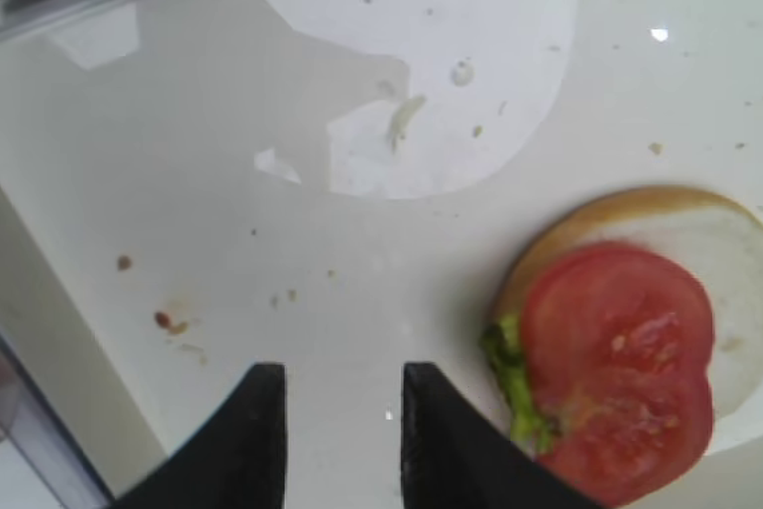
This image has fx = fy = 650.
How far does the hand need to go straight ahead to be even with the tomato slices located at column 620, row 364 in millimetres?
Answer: 56
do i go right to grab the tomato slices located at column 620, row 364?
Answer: yes
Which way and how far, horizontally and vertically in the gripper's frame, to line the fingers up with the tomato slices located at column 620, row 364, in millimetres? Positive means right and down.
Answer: [77, 23]
